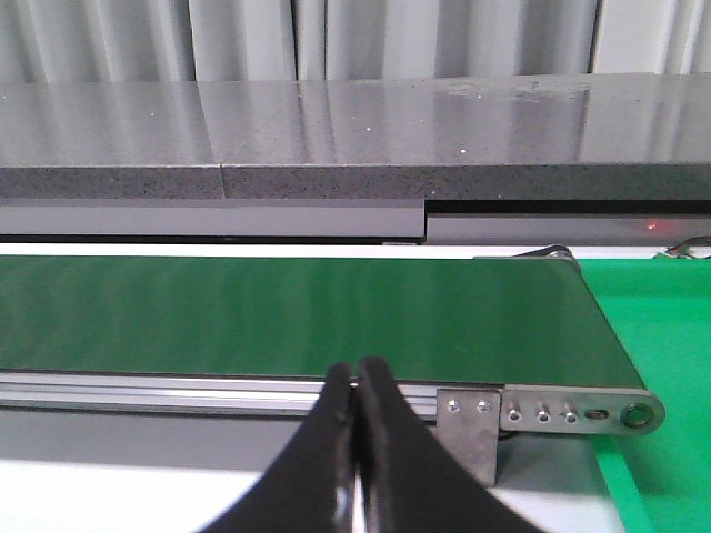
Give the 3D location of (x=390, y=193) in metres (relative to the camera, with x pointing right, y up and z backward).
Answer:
(0.041, 0.063, -0.578)

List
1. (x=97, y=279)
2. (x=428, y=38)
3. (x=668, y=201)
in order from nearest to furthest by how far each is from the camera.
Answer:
(x=97, y=279) < (x=668, y=201) < (x=428, y=38)

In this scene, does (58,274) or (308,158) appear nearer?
(58,274)

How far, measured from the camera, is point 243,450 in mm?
350

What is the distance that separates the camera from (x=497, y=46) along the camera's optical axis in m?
1.081

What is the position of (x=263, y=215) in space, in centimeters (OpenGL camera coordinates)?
(-9.9, 4.3, -61.7)

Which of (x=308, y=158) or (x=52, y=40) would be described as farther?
(x=52, y=40)

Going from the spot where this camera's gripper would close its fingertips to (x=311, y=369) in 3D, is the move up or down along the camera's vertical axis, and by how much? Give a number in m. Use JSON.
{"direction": "down", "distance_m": 0.033}

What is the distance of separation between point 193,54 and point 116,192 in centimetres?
65.1

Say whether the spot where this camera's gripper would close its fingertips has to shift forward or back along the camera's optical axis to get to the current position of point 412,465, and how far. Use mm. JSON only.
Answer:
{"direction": "back", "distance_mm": 42}

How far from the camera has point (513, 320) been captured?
1.132ft

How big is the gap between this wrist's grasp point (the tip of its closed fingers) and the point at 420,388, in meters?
0.187

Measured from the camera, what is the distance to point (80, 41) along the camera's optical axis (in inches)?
46.15

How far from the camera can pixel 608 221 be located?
0.585 metres

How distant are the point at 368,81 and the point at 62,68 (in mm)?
663

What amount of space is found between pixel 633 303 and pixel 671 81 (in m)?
0.665

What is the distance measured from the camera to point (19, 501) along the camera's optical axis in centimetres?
31.9

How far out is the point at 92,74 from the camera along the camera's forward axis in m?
1.211

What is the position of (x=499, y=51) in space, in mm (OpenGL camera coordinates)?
(290, 397, -1081)

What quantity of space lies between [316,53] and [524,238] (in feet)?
2.257

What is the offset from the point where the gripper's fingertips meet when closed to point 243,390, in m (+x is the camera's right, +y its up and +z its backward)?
(-0.063, -0.044, -0.190)

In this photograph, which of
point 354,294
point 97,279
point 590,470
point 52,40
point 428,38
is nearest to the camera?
point 590,470

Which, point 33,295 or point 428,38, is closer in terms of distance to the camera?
point 33,295

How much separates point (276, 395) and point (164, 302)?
0.123m

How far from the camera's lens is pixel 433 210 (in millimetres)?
602

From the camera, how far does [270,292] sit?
1.269 ft

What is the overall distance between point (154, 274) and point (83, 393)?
11.9cm
